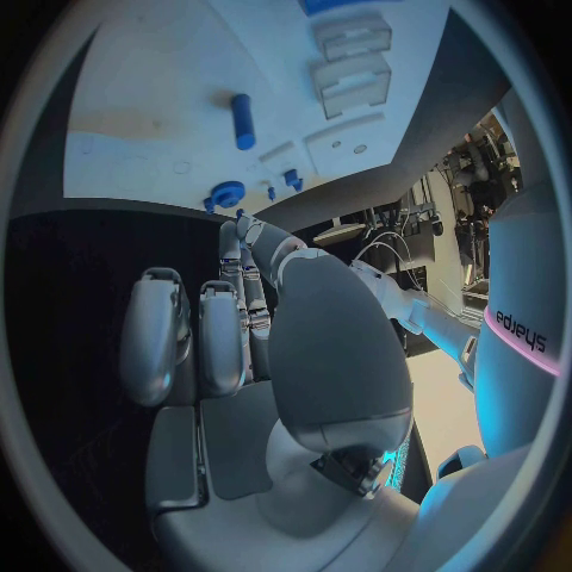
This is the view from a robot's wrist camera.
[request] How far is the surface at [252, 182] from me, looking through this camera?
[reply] Around 0.263 meters.
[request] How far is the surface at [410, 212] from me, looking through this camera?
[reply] Around 1.144 meters.
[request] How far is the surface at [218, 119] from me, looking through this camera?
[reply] Around 0.120 meters.
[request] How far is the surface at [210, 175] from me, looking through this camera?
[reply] Around 0.203 meters.
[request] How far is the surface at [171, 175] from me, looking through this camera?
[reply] Around 0.166 meters.
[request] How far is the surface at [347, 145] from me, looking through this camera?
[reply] Around 0.197 meters.
